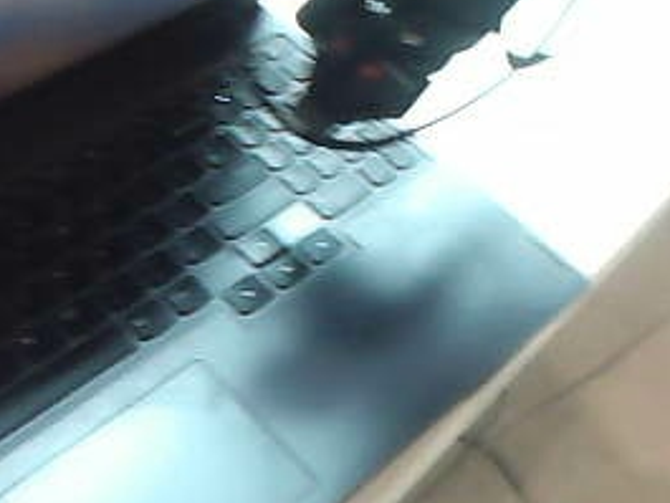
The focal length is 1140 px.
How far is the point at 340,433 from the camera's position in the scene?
1.548 feet

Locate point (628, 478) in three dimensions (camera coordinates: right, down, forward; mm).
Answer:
(336, 263, 1299)

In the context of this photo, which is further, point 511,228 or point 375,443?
point 511,228

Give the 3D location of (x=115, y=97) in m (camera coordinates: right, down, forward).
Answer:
(-0.105, -0.075, 0.572)

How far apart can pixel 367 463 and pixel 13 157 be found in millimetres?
219

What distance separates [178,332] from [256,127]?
12.1 centimetres

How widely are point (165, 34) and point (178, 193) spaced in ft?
0.307

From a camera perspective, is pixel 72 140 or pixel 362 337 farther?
pixel 72 140

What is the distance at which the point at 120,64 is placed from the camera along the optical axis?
0.574 metres

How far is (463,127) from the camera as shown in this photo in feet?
1.960

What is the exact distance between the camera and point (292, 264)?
521 mm

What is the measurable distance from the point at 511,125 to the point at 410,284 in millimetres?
131

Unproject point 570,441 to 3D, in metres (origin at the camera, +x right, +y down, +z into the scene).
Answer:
(0.273, 0.222, 1.326)

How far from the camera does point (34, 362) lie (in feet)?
1.589

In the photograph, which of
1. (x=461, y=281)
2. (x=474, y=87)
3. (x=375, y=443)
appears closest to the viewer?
(x=375, y=443)

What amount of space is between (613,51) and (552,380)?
0.787 m

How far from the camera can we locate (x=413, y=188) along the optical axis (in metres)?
0.551

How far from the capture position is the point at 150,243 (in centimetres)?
52.2

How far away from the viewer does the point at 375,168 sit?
557 millimetres

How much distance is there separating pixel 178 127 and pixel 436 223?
13.2cm

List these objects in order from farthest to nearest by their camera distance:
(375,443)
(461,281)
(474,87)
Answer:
1. (474,87)
2. (461,281)
3. (375,443)

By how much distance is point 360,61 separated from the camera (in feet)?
1.373

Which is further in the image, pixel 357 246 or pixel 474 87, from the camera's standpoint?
pixel 474 87
